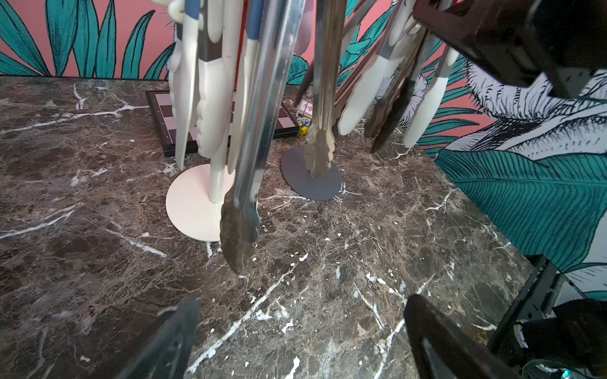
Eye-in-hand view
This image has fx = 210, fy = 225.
Prompt: Quick one: depth of the spot at (548, 304)?
Response: about 45.2 cm

Prompt: Please compute the straight-line distance between the spot at (450, 312) and the spot at (548, 304).
Response: about 27.8 cm

Prompt: Checking: how far is the spot at (328, 354) from my camera right now?
Response: about 28.0 cm

Prompt: How far is the spot at (92, 335) from the spot at (511, 243)?
Response: about 92.0 cm

